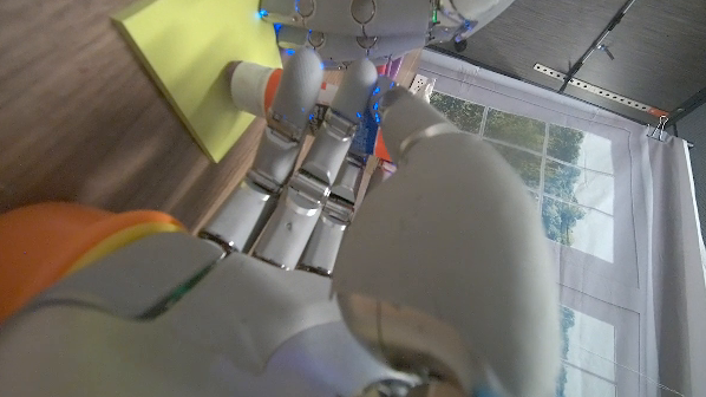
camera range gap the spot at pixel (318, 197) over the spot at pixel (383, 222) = 47 millimetres
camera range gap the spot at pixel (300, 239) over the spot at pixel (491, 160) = 45 millimetres
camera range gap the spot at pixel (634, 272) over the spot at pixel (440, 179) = 606 millimetres
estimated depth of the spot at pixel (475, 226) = 52 millimetres
